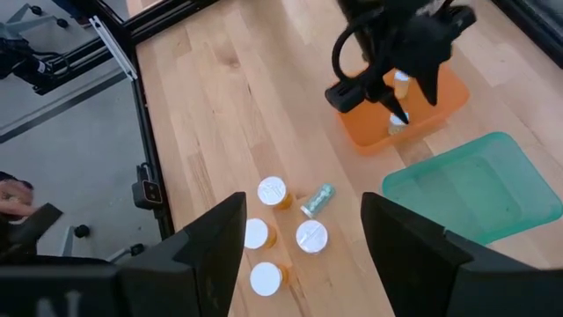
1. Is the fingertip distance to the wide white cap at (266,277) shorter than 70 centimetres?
Yes
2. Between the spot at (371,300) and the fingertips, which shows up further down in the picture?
The spot at (371,300)
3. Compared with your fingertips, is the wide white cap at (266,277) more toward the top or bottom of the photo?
Bottom
